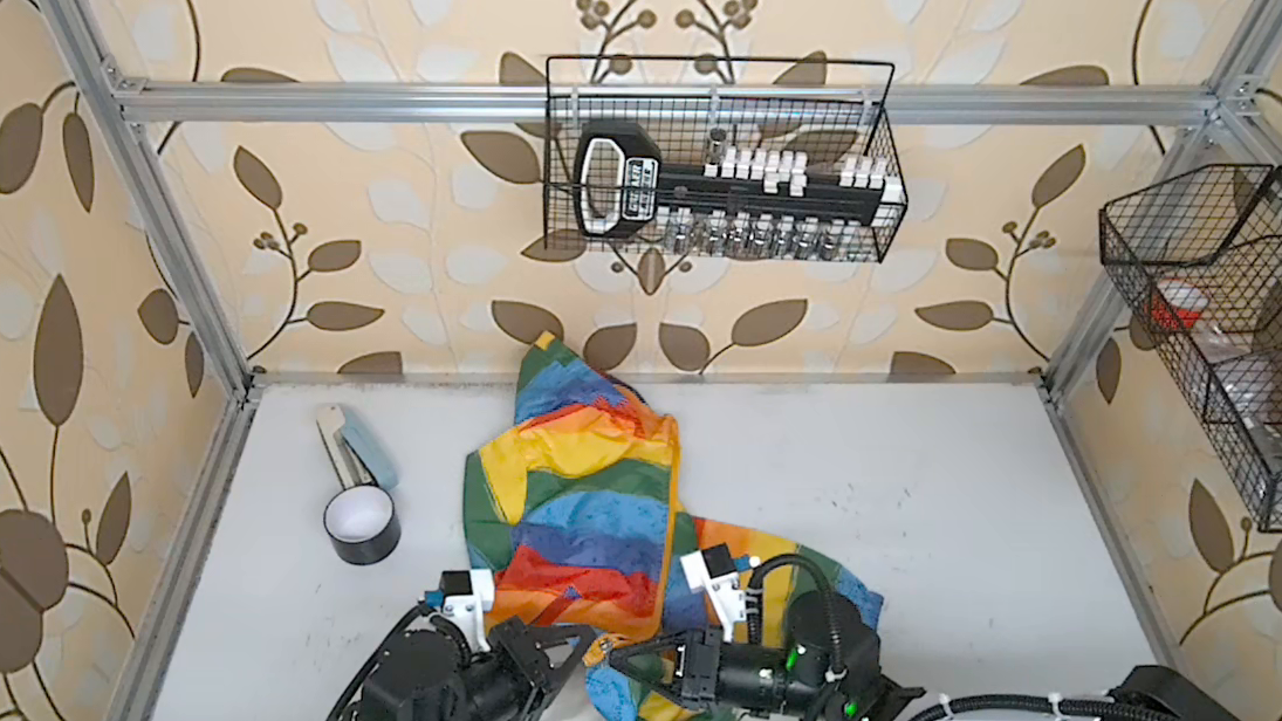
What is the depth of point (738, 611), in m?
0.780
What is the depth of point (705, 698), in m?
0.707
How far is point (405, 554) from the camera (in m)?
1.053
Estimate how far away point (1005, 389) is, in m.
1.232
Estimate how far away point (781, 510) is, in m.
1.090
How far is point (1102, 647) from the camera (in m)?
0.968
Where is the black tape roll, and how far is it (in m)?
(361, 522), 1.077 m
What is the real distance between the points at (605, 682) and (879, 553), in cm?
44.1
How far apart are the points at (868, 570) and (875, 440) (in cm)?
25.6
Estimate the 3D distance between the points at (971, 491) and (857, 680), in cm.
54.6
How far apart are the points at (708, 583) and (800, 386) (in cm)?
54.1
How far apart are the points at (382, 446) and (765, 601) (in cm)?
58.9
